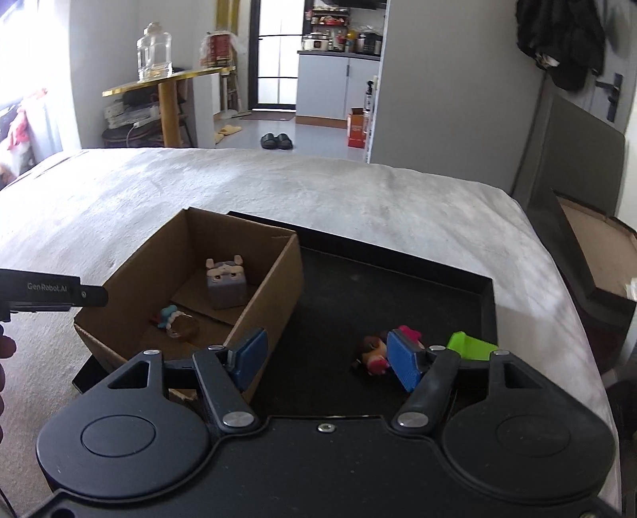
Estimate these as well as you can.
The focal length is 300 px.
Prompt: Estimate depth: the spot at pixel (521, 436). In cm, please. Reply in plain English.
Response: The range from the camera to the spot at pixel (521, 436) is 4.3 cm.

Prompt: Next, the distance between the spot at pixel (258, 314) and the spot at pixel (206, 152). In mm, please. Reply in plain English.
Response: The real-world distance between the spot at pixel (258, 314) and the spot at pixel (206, 152) is approximately 722 mm.

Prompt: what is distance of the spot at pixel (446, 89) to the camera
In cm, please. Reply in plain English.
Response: The spot at pixel (446, 89) sits 130.6 cm from the camera.

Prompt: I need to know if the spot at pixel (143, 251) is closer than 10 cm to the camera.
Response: no

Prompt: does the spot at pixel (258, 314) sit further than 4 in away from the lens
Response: yes

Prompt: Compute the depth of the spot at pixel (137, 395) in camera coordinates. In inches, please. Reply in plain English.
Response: The distance from the camera to the spot at pixel (137, 395) is 2.2 in.

